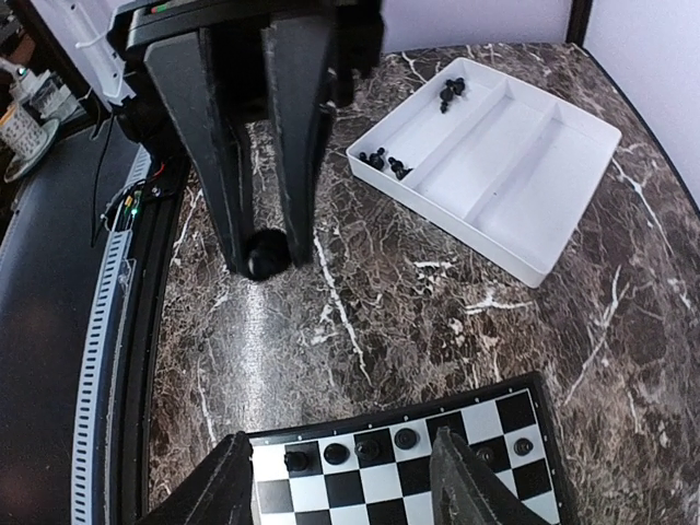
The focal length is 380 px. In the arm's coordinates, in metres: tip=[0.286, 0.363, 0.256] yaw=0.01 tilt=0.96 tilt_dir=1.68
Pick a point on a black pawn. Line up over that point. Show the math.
Black pawn: pixel (336, 454)
Going straight down, the gripper lands at: (378, 453)
Gap right in the image ~ -0.035 m
Gap up in the image ~ 0.000 m
Image right, in the arm's axes = (cos(yaw), sin(yaw)) = (cos(0.01), sin(0.01)) = (1.000, 0.010)
Image up, in the arm's axes = (-sin(yaw), cos(yaw)) = (-0.010, 1.000)
Move = gap right * image right + gap up * image up = -0.035 * (1.000, 0.010) + 0.000 * (-0.010, 1.000) = (-0.035, 0.000) m
Goal = tip + move = (0.286, 0.363) + (-0.035, 0.000) = (0.251, 0.363) m
Length of the move = sqrt((-0.035)**2 + 0.000**2) = 0.035 m
Lined up to begin with (within 0.02 m)? 0.035 >= 0.02, so no
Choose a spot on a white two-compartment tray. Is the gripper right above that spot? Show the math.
White two-compartment tray: pixel (509, 166)
Going straight down, the gripper lands at: (378, 453)
Gap right in the image ~ 0.170 m
Gap up in the image ~ 0.296 m
Image right, in the arm's axes = (cos(yaw), sin(yaw)) = (cos(0.01), sin(0.01)) = (1.000, 0.010)
Image up, in the arm's axes = (-sin(yaw), cos(yaw)) = (-0.010, 1.000)
Move = gap right * image right + gap up * image up = 0.170 * (1.000, 0.010) + 0.296 * (-0.010, 1.000) = (0.167, 0.298) m
Goal = tip + move = (0.286, 0.363) + (0.167, 0.298) = (0.453, 0.661) m
Length of the move = sqrt(0.167**2 + 0.298**2) = 0.342 m
Lined up (within 0.02 m)? 0.342 >= 0.02, so no
